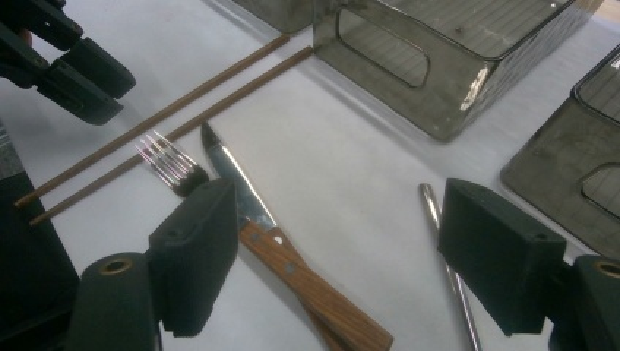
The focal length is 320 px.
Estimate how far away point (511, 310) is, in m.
0.072
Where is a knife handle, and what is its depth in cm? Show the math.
Location: (360, 332)
Edge pixels: (304, 302), (322, 279)
Size in the image = √((322 - 304)² + (302 - 279)²) = 29 px
Actual size ≈ 1.4 cm
Depth = focal length × actual size / size in the image = 320 × 1.4 / 29 = 15.4 cm
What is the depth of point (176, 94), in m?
0.268
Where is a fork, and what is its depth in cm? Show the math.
Location: (182, 173)
Edge pixels: (158, 176), (182, 152)
Size in the image = √((182 - 158)² + (176 - 152)²) = 34 px
Actual size ≈ 2.4 cm
Depth = focal length × actual size / size in the image = 320 × 2.4 / 34 = 22.6 cm
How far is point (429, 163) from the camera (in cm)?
22.9
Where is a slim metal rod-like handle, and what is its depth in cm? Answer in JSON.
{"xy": [433, 209], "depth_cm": 20.8}
